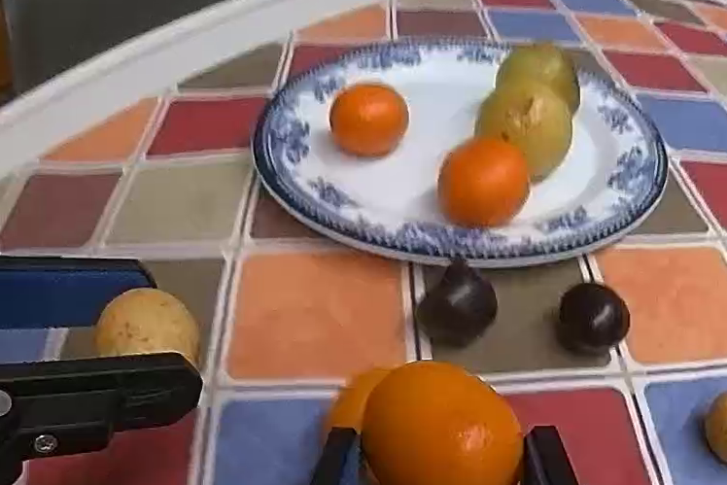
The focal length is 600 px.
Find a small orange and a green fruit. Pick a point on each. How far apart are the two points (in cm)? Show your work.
Small orange: pixel (371, 116), depth: about 28.5 cm
Green fruit: pixel (528, 116), depth: about 26.4 cm
Gap in the image plane: about 7.4 cm
Depth gap = 28.5 - 26.4 = 2.1 cm
Distance = sqrt(gap in the image plane^2 + depth gap^2) = sqrt(7.4^2 + 2.1^2) = 7.7 cm
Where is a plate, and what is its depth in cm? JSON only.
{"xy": [371, 204], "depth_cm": 27.2}
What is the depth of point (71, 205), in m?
0.276
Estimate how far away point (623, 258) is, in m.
0.262
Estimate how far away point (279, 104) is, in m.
0.320
